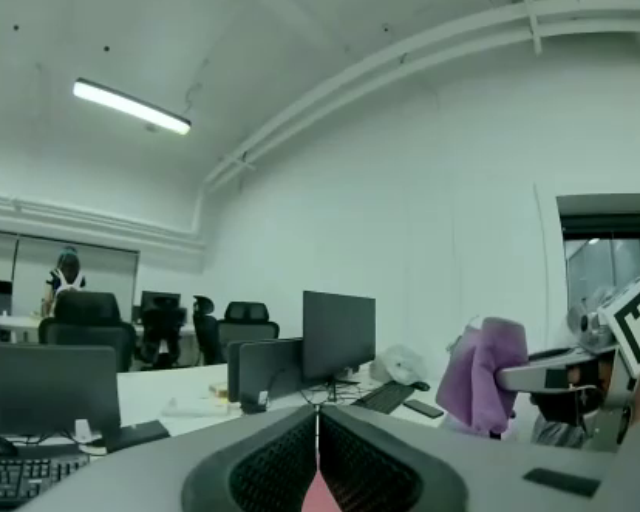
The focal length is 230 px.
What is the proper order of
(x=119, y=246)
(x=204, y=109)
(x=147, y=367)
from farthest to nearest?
(x=119, y=246) → (x=204, y=109) → (x=147, y=367)

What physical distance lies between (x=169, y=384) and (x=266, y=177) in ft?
8.403

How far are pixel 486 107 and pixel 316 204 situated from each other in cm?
155.5

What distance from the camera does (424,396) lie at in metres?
0.927

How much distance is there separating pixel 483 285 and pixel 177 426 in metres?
1.544

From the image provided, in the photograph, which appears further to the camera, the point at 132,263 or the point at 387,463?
the point at 132,263

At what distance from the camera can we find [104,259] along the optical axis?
2.594 meters

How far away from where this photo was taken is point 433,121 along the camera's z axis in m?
1.548

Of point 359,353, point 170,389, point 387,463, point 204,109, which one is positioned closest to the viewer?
point 387,463

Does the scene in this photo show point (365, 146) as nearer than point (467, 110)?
No

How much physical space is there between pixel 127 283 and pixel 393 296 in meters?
3.504

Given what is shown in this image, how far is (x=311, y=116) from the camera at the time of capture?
203.0 cm

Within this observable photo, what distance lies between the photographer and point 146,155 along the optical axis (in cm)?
265.5

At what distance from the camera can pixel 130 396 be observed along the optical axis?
65.0cm

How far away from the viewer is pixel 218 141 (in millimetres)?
2877

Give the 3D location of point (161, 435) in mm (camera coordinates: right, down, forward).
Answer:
(-437, 475, 446)

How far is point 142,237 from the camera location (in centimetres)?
281.7

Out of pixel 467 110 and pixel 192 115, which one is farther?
pixel 192 115

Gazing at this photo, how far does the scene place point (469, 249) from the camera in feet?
4.109

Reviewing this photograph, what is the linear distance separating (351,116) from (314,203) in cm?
91.4

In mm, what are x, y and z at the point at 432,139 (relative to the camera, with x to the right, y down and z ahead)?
(789, -844, 1535)

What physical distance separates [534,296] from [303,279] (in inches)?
67.18

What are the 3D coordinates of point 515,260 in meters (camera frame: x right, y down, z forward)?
(1.057, -0.008, 1.065)
